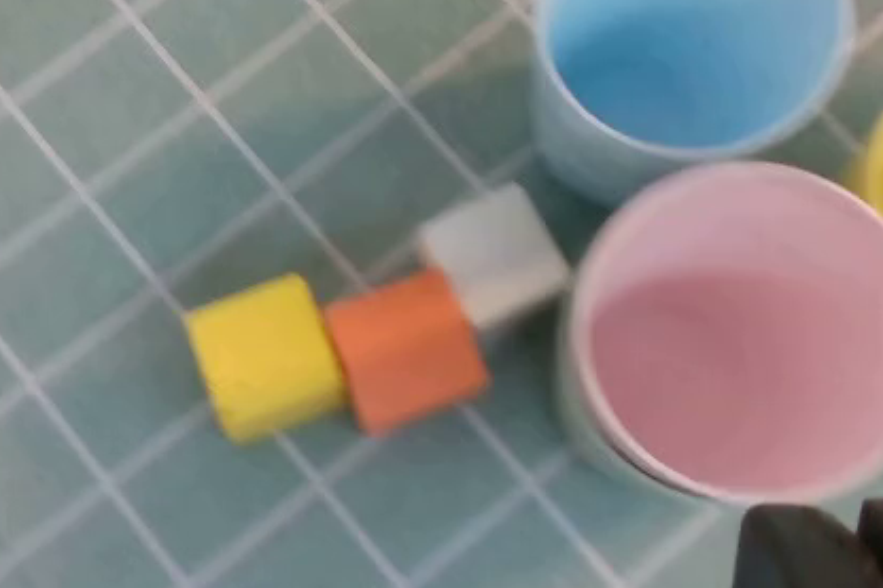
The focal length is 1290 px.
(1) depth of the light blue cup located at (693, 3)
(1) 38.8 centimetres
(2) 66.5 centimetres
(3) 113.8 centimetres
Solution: 1
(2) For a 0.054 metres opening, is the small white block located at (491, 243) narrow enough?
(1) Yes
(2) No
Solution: 1
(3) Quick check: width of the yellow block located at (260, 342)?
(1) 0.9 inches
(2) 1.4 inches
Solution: 2
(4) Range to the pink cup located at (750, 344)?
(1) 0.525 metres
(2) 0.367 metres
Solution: 2
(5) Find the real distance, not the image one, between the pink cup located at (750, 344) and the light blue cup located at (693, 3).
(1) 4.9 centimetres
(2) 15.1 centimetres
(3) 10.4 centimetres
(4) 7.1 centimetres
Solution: 3
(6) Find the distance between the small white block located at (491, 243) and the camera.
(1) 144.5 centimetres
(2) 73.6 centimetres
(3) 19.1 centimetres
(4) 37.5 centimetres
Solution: 4
